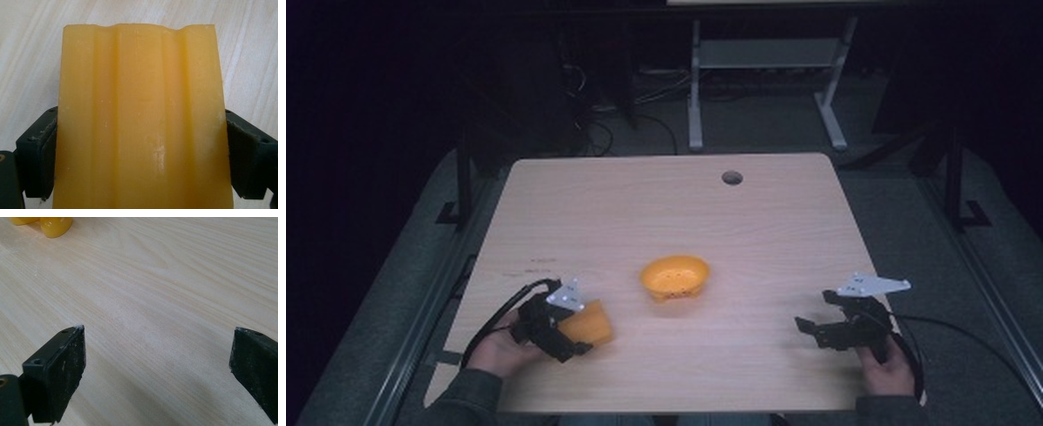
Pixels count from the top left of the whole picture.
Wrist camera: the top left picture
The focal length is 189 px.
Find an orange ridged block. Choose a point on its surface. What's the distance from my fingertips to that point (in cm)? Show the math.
Where the fingertips would meet: pixel (135, 117), depth ~ 11.4 cm
Orange ridged block: pixel (140, 126), depth ~ 7.4 cm
Ahead = object depth - fingertip depth = 7.4 - 11.4 = -4.0 cm
Right of the fingertips ~ -0.2 cm
Down from the fingertips ~ 0.1 cm
Total distance = sqrt(ahead**2 + right**2 + down**2) = sqrt((-4.0)**2 + (-0.2)**2 + 0.1**2) = 4.0 cm
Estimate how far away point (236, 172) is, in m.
0.074
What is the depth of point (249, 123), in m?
0.075
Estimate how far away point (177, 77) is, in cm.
7.7
